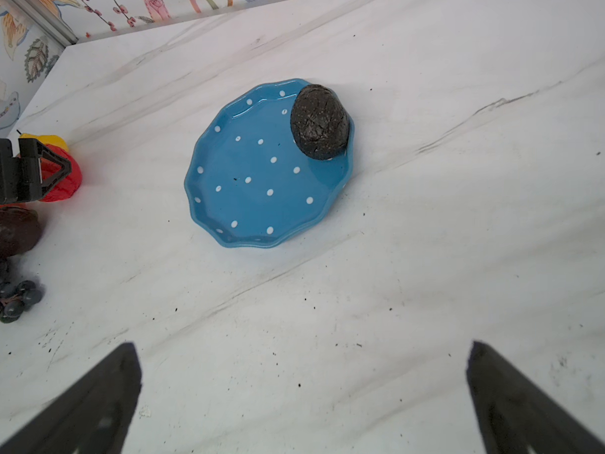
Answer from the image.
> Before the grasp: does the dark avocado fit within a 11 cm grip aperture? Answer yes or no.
Yes.
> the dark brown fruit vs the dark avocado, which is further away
The dark brown fruit.
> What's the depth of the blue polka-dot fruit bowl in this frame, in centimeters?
Approx. 36.8 cm.
